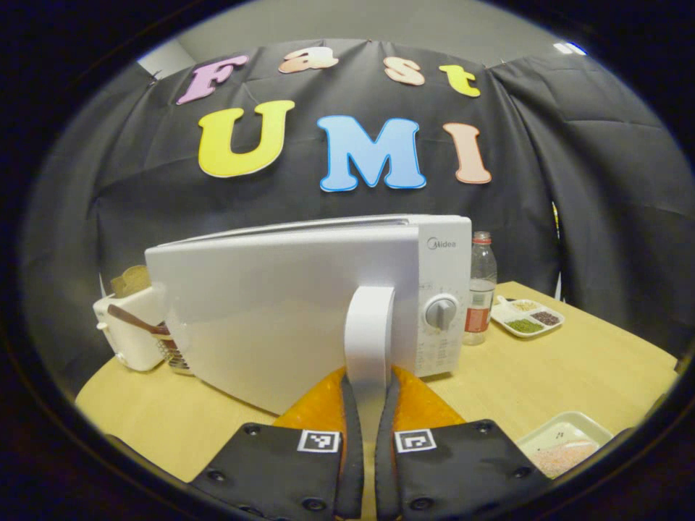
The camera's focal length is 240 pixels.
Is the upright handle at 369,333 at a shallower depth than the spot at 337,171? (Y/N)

Y

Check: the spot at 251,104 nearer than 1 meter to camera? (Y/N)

Y

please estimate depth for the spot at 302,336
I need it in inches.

5.5 inches

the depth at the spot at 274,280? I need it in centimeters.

13.6 centimeters

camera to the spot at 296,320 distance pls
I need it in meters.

0.139 meters

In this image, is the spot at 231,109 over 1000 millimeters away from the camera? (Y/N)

N

